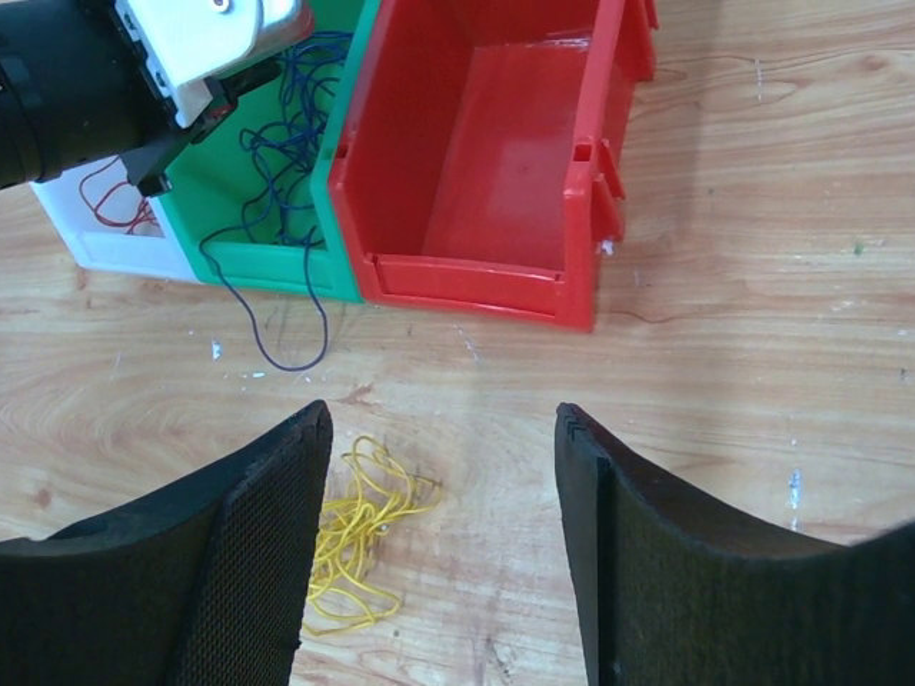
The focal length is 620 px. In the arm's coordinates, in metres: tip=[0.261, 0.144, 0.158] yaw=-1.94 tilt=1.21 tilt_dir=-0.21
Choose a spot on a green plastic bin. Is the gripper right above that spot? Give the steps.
Green plastic bin: at (215, 179)
Spot straight below the gripper: (587, 475)
Gap right in the image ≈ -0.197 m
Gap up in the image ≈ 0.171 m
Image right, in the arm's axes = (cos(yaw), sin(yaw)) = (cos(-1.94), sin(-1.94)) = (-0.361, -0.933)
Image up, in the arm's axes = (-sin(yaw), cos(yaw)) = (0.933, -0.361)
Move = gap right * image right + gap up * image up = -0.197 * (-0.361, -0.933) + 0.171 * (0.933, -0.361) = (0.231, 0.122) m
Goal = tip + move = (0.261, 0.144) + (0.231, 0.122) = (0.492, 0.266) m
Length of the move = sqrt(0.231^2 + 0.122^2) = 0.261 m
Lined up (within 0.02 m)? 0.261 >= 0.02, so no
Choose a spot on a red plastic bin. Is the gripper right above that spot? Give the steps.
Red plastic bin: at (476, 182)
Spot straight below the gripper: (587, 475)
Gap right in the image ≈ -0.051 m
Gap up in the image ≈ 0.159 m
Image right, in the arm's axes = (cos(yaw), sin(yaw)) = (cos(-1.94), sin(-1.94)) = (-0.361, -0.933)
Image up, in the arm's axes = (-sin(yaw), cos(yaw)) = (0.933, -0.361)
Move = gap right * image right + gap up * image up = -0.051 * (-0.361, -0.933) + 0.159 * (0.933, -0.361) = (0.167, -0.010) m
Goal = tip + move = (0.261, 0.144) + (0.167, -0.010) = (0.428, 0.134) m
Length of the move = sqrt(0.167^2 + (-0.010)^2) = 0.167 m
Lined up (within 0.02 m)? 0.167 >= 0.02, so no
